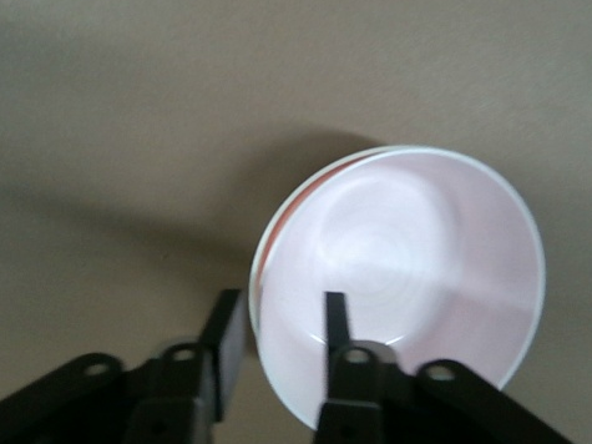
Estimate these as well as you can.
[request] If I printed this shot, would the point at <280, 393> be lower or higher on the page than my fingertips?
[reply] lower
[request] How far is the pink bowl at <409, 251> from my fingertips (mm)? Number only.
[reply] 73
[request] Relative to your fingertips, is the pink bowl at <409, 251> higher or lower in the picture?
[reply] higher
